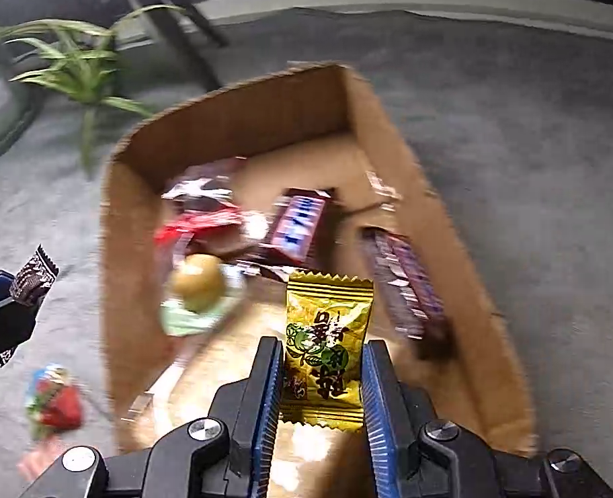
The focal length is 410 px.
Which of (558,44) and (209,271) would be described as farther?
(558,44)

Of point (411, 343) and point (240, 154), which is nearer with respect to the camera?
point (411, 343)

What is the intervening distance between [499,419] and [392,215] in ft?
0.464

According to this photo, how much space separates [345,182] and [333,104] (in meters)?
0.059

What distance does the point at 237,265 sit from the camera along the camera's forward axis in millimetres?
215

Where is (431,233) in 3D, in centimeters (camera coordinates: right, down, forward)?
(6.4, -0.8, 20.4)

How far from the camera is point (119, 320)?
203mm

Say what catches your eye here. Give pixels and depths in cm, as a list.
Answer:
- open box (126,224): 24.5 cm
- pale green cup (197,285): 19.9 cm
- red-and-blue packet (53,398): 22.7 cm
- yellow candy packet (329,345): 12.4 cm
- red packet (194,224): 23.5 cm

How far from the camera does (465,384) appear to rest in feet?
0.651

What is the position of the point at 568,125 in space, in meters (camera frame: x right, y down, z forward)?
(0.213, -0.101, 0.278)

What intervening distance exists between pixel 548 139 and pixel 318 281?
9.94 inches

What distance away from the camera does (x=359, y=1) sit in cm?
39.2

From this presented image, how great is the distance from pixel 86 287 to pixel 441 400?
0.839 feet

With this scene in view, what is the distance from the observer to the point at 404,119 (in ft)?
1.001

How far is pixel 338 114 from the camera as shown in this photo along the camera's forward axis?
0.290 metres

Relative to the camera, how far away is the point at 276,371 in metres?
0.104

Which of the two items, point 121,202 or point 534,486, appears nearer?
point 534,486

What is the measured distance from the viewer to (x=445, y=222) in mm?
185
